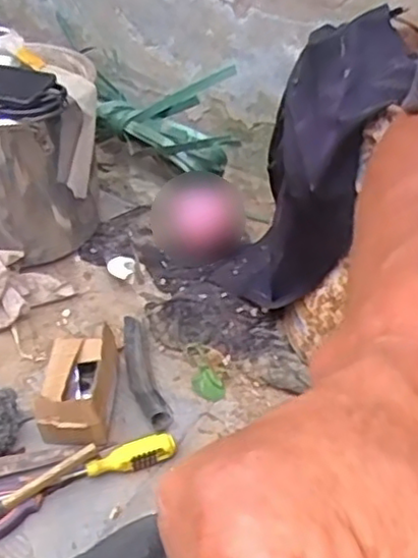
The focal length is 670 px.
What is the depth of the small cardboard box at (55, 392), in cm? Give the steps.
Edges: (104, 323), (87, 444)
Real size ≈ 15.2 cm
Apparent size = sqrt((104 - 87)^2 + (444 - 323)^2) = 122 px
Distance from the camera = focal length * real size / apparent size = 670 * 15.2 / 122 = 83.5 cm
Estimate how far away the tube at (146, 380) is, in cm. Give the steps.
Edges: (125, 316), (161, 431)
Real size ≈ 15.9 cm
Apparent size = sqrt((161 - 125)^2 + (431 - 316)^2) = 121 px
Distance from the camera = focal length * real size / apparent size = 670 * 15.9 / 121 = 88.0 cm
